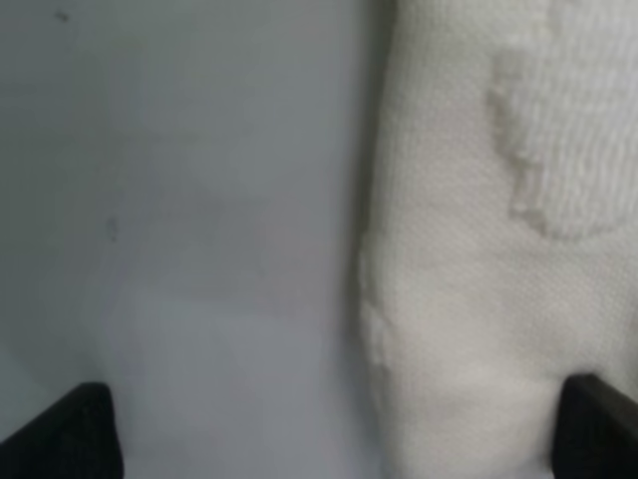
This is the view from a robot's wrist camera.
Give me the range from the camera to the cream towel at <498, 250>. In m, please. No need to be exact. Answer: 0.09
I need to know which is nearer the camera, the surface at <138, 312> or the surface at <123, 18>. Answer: surface at <123, 18>
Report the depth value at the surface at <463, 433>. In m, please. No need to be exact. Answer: 0.11
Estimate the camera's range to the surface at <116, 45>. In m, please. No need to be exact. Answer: 0.09
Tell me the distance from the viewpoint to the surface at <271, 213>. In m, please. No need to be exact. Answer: 0.10
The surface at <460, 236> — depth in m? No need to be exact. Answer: 0.09
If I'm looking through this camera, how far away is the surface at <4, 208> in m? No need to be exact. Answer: 0.10
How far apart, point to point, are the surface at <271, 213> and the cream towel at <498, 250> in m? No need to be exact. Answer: 0.04
